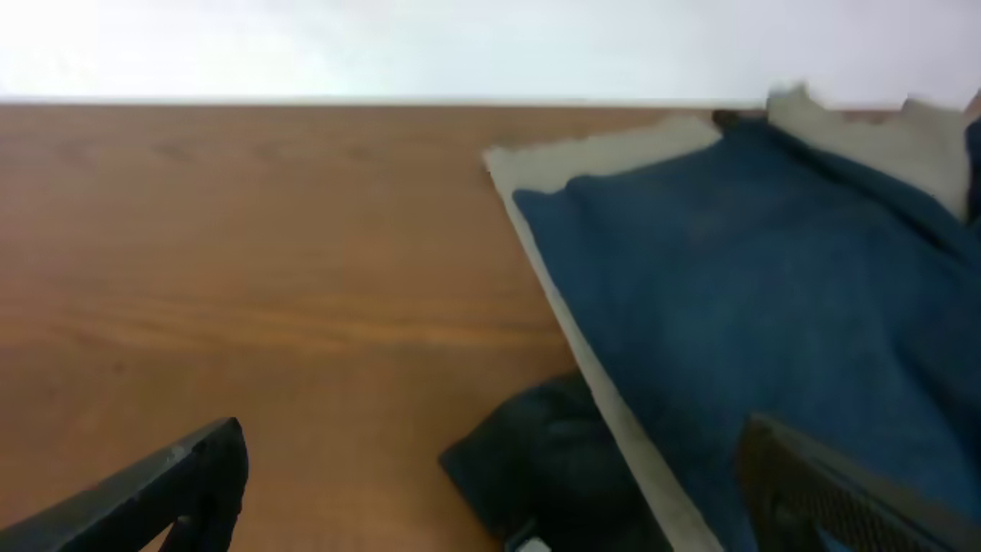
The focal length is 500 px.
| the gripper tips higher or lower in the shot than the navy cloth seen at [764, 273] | lower |
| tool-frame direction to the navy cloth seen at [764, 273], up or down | down |
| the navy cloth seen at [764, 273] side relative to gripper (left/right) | right |
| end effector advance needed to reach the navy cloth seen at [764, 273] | 9in |
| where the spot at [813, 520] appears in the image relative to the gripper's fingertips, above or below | below |
